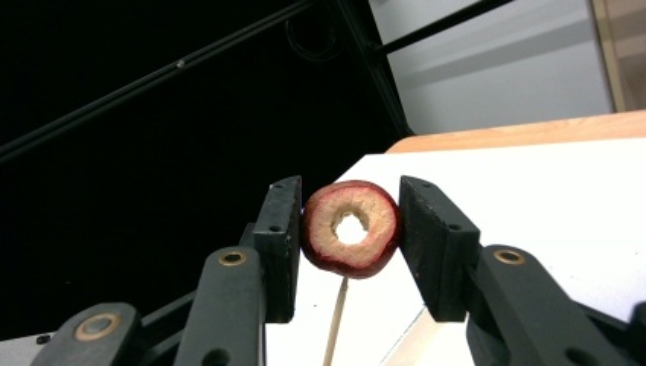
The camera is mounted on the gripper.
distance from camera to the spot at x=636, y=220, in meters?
0.232 m
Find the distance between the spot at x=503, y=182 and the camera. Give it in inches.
13.7 in
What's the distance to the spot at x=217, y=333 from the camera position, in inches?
2.0 in
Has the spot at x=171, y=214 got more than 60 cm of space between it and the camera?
yes
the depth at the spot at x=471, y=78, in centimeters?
152.4 cm
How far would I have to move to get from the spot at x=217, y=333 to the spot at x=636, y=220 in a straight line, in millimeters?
299 mm
